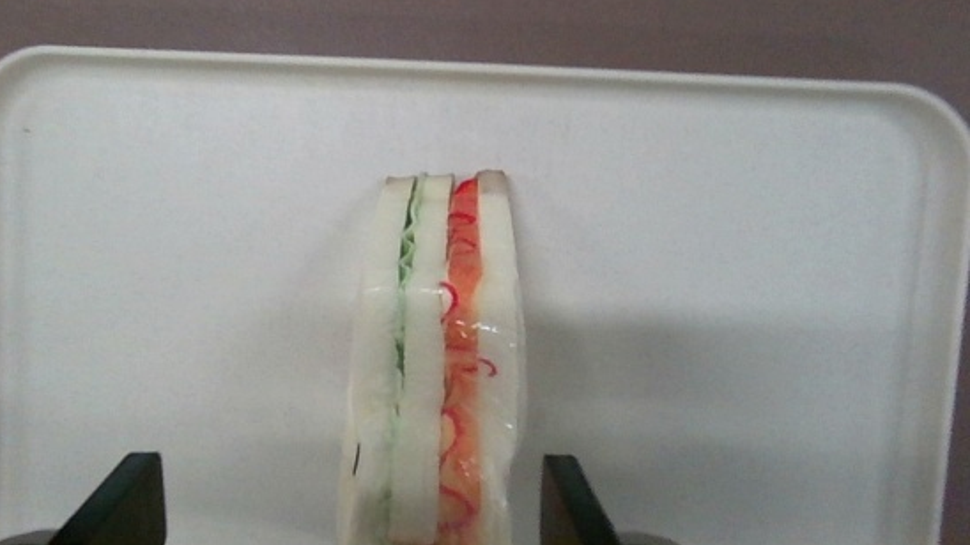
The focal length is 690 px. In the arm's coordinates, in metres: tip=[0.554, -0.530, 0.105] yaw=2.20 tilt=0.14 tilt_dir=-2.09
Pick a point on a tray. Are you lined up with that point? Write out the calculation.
Tray: pixel (156, 257)
Going straight down, the gripper lands at: (365, 445)
Gap right in the picture ≈ -0.092 m
Gap up in the picture ≈ 0.046 m
Picture right, in the arm's axes = (cos(yaw), sin(yaw)) = (cos(2.20), sin(2.20)) = (-0.589, 0.808)
Picture up, in the arm's axes = (-sin(yaw), cos(yaw)) = (-0.808, -0.589)
Move = gap right · picture right + gap up · picture up = -0.092 · (-0.589, 0.808) + 0.046 · (-0.808, -0.589) = (0.017, -0.101) m
New position = tip + move = (0.554, -0.530) + (0.017, -0.101) = (0.571, -0.631) m
Length of the move = √(0.017² + (-0.101)²) = 0.102 m
Lined up (within 0.02 m)? 0.102 ≥ 0.02, so no
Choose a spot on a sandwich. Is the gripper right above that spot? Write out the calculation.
Sandwich: pixel (431, 399)
Going straight down, the gripper lands at: (365, 445)
Gap right in the picture ≈ 0.017 m
Gap up in the picture ≈ 0.010 m
Picture right, in the arm's axes = (cos(yaw), sin(yaw)) = (cos(2.20), sin(2.20)) = (-0.589, 0.808)
Picture up, in the arm's axes = (-sin(yaw), cos(yaw)) = (-0.808, -0.589)
Move = gap right · picture right + gap up · picture up = 0.017 · (-0.589, 0.808) + 0.010 · (-0.808, -0.589) = (-0.018, 0.008) m
New position = tip + move = (0.554, -0.530) + (-0.018, 0.008) = (0.536, -0.522) m
Length of the move = √((-0.018)² + 0.008²) = 0.01970 m
Lined up (within 0.02 m)? 0.01970 < 0.02, so yes
